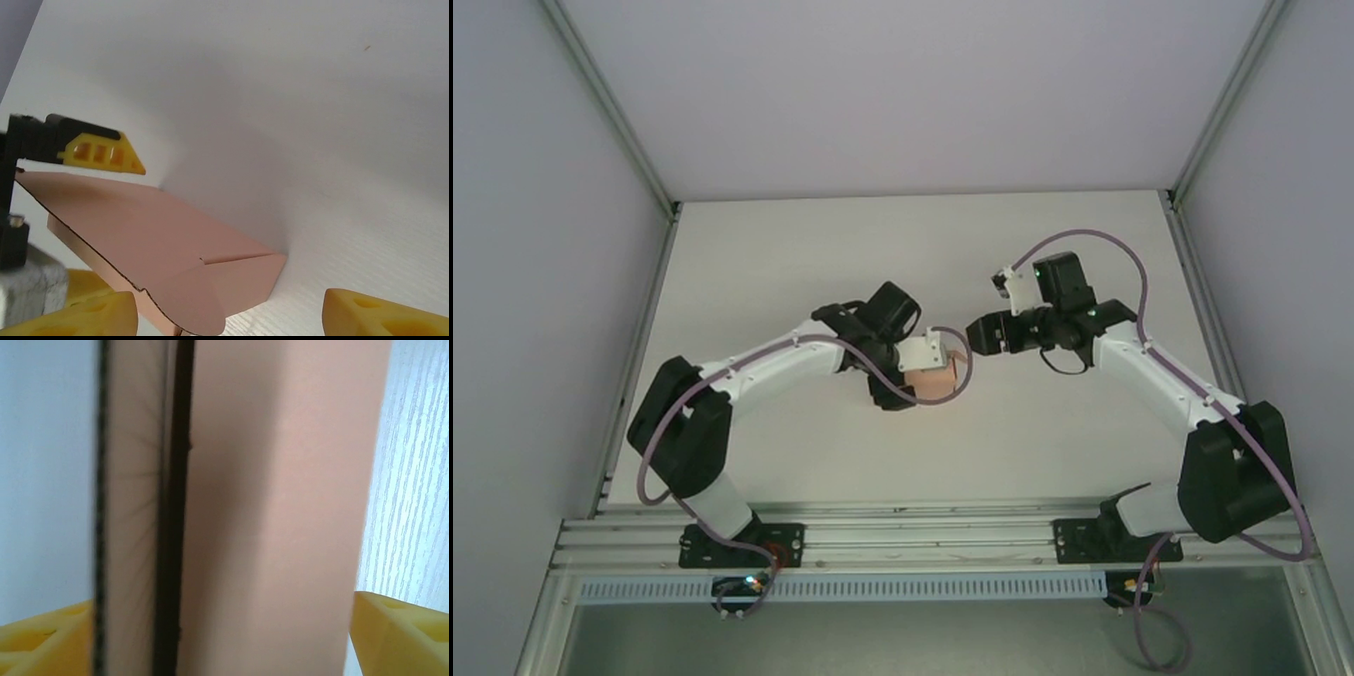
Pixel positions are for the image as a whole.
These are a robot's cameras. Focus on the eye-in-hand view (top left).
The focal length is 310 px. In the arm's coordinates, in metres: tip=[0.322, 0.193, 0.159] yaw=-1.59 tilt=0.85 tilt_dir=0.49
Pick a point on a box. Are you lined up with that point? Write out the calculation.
Box: at (153, 228)
Where the gripper would land if lowered straight down: (329, 284)
Offset right in the picture ≈ -0.083 m
Offset up in the picture ≈ 0.035 m
Picture right, in the arm's axes = (cos(yaw), sin(yaw)) = (cos(-1.59), sin(-1.59)) = (-0.019, -1.000)
Picture up, in the arm's axes = (-sin(yaw), cos(yaw)) = (1.000, -0.019)
Move = offset right × picture right + offset up × picture up = -0.083 × (-0.019, -1.000) + 0.035 × (1.000, -0.019) = (0.037, 0.082) m
Goal = tip + move = (0.322, 0.193) + (0.037, 0.082) = (0.359, 0.275) m
Distance to move = √(0.037² + 0.082²) = 0.090 m
Lined up (within 0.02 m)? 0.090 ≥ 0.02, so no
